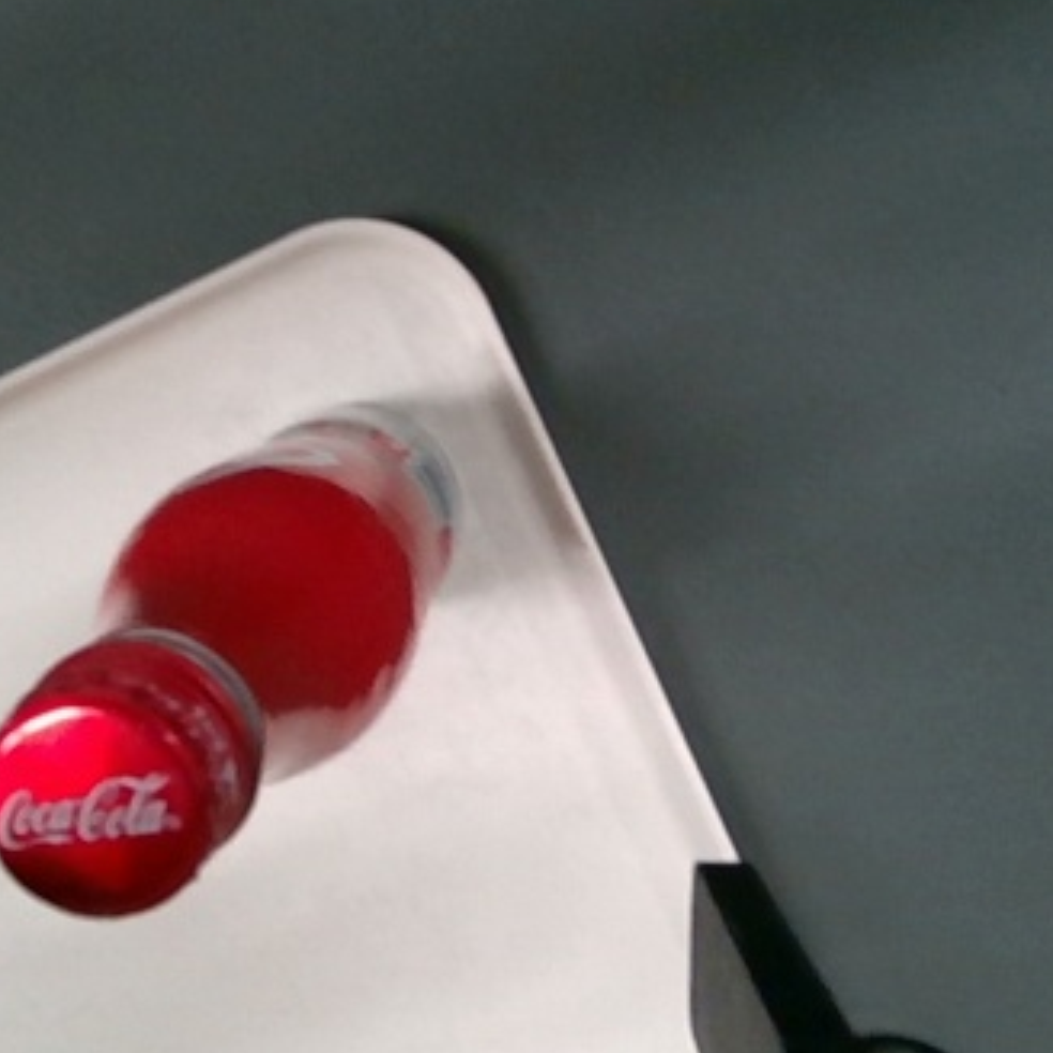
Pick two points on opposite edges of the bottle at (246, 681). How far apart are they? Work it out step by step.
True size: about 4.5 cm
Edge pixels: (119, 554), (323, 758)
Apparent size = sqrt((323 - 119)^2 + (758 - 554)^2) = 288 px
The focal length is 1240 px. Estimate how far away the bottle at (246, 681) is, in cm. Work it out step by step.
Distance = focal length * true size / apparent size = 1240 * 4.5 / 288 = 19.4 cm
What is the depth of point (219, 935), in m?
0.325
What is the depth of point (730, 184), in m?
0.289
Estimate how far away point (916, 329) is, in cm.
29.0
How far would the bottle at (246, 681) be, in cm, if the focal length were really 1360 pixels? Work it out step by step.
Distance = focal length * true size / apparent size = 1360 * 4.5 / 288 = 21.2 cm
